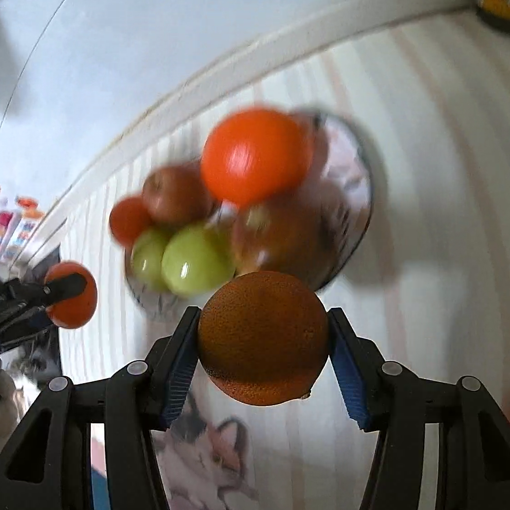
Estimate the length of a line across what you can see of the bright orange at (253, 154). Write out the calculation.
Physical size: about 8.5 cm
Edge pixels: (200, 174), (313, 134)
Size in the image = sqrt((313 - 200)^2 + (174 - 134)^2) = 120 px
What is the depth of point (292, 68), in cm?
26.3
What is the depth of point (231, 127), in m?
0.17
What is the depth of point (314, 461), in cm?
17.1
